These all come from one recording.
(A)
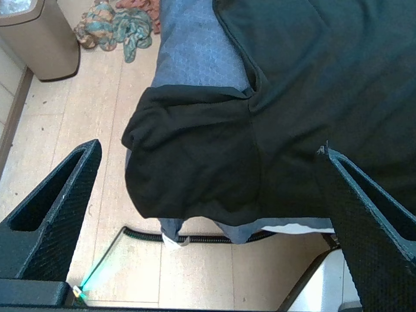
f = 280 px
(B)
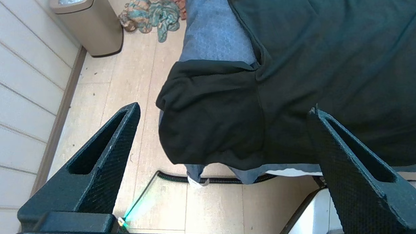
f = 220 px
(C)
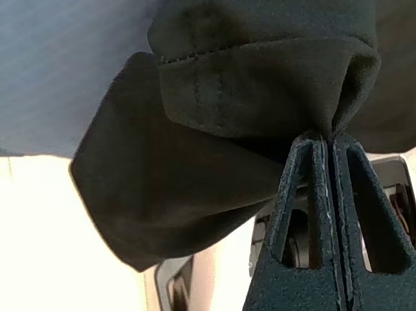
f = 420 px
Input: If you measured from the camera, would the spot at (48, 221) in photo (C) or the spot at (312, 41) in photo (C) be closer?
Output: The spot at (312, 41) in photo (C).
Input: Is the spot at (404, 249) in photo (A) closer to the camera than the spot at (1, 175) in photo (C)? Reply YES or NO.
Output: YES.
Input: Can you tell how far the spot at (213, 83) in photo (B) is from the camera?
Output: Roughly 307 millimeters.
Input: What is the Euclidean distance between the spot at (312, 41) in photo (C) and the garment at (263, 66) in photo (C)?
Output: Roughly 16 millimeters.
